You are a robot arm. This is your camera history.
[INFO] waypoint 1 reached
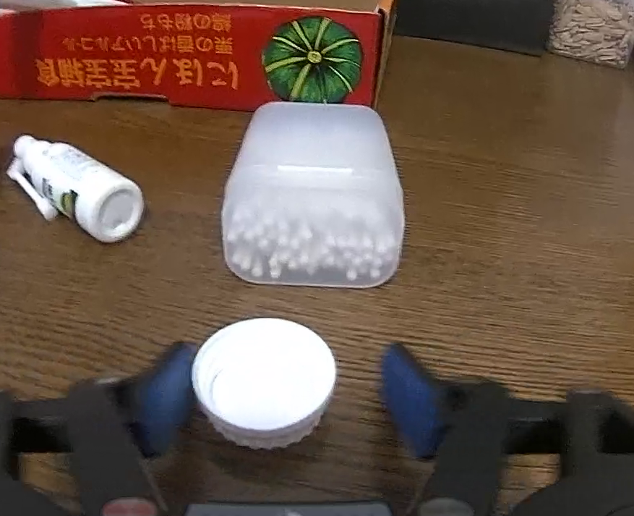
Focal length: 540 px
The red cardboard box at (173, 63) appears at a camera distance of 0.309 meters.
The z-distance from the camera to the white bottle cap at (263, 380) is 0.130 meters.
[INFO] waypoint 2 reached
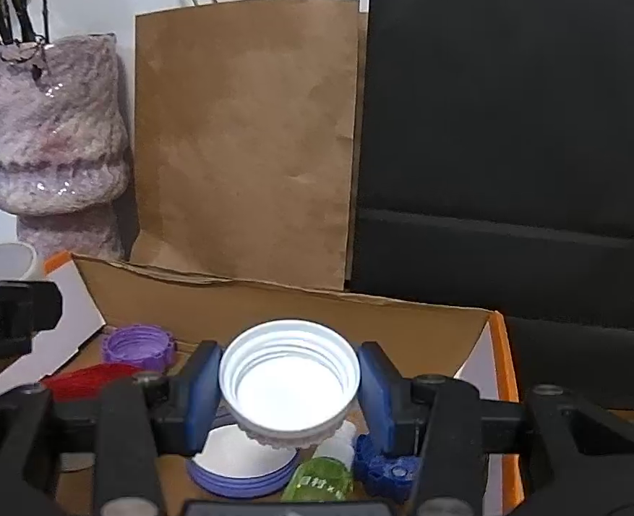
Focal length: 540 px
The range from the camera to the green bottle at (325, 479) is 0.252 meters.
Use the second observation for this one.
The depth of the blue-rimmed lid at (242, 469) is 0.277 meters.
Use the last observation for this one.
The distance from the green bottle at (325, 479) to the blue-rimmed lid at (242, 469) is 0.052 meters.
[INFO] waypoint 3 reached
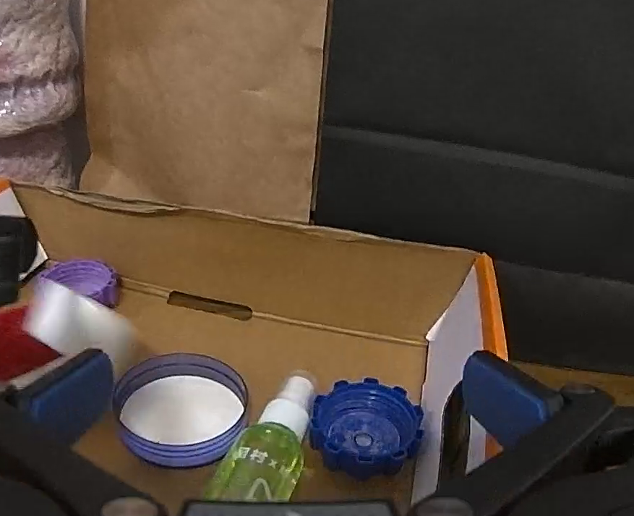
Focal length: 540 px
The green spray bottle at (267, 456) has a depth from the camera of 0.210 meters.
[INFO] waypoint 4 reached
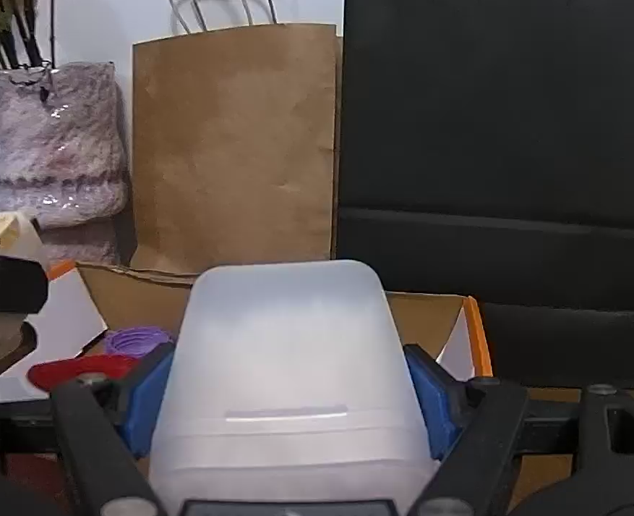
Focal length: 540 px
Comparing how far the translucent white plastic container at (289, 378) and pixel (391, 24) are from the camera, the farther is pixel (391, 24).
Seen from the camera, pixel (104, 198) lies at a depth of 0.461 meters.
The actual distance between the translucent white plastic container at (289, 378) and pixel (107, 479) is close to 0.045 meters.
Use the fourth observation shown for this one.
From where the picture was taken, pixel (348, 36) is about 0.352 meters away.
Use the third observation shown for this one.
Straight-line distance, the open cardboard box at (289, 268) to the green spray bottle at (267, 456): 0.133 meters.
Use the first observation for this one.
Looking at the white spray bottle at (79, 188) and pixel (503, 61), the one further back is pixel (503, 61).
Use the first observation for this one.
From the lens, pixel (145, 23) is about 0.292 meters away.
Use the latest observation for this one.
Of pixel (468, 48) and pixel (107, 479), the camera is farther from pixel (468, 48).
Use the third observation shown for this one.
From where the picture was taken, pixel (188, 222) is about 0.322 meters away.
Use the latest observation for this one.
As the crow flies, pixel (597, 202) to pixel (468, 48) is 0.139 meters.
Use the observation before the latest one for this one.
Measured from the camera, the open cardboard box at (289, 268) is 0.319 meters away.
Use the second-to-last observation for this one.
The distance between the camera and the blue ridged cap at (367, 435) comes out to 0.236 meters.
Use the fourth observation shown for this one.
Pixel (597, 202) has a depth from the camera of 0.339 meters.
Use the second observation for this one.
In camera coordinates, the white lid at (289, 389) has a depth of 0.136 meters.
